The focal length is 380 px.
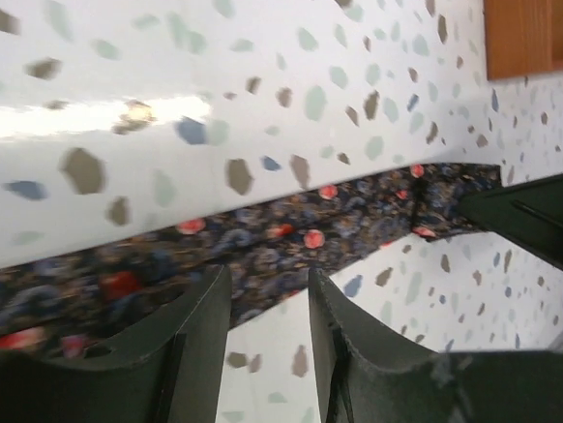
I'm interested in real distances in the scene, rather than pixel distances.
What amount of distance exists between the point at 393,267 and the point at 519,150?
9.04 inches

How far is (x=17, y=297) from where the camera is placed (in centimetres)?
13.7

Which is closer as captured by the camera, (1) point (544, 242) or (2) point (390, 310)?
(1) point (544, 242)

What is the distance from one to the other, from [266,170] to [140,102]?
0.071m

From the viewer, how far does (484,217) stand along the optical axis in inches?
10.09

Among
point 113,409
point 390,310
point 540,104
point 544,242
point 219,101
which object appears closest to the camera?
point 113,409

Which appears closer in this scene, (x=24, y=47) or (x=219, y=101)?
(x=24, y=47)

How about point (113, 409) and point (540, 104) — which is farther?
point (540, 104)

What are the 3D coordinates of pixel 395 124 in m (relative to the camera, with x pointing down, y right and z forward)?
(-0.061, 0.080, 0.264)

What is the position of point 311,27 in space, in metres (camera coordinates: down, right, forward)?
(-0.105, 0.017, 0.214)

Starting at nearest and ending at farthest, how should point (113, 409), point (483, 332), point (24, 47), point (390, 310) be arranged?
point (113, 409)
point (24, 47)
point (390, 310)
point (483, 332)

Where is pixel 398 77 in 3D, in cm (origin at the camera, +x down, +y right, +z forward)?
(-9.4, 8.2, 26.2)

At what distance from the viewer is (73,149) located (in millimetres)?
149

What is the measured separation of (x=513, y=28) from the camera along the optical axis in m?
0.310

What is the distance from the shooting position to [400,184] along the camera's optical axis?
0.865 ft

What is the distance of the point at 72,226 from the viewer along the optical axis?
151mm

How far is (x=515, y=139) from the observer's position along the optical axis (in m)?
0.381

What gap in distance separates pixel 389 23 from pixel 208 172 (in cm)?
16.8

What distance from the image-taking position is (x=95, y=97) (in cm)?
15.2

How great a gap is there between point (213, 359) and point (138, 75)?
121mm

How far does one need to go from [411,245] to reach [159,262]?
0.643ft

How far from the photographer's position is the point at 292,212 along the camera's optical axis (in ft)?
0.691
